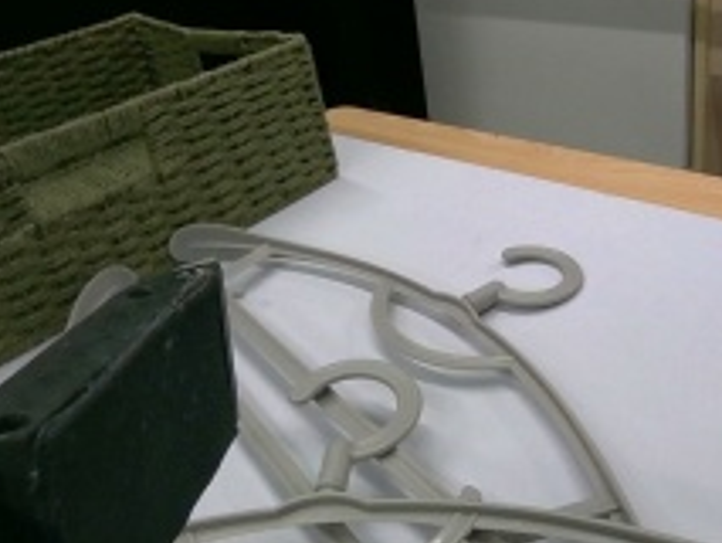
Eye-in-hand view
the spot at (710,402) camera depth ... 329 mm.
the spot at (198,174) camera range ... 541 mm.
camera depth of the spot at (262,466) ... 365 mm.
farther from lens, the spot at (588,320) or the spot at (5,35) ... The spot at (5,35).
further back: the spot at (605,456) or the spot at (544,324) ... The spot at (544,324).
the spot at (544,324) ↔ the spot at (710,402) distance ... 104 mm.
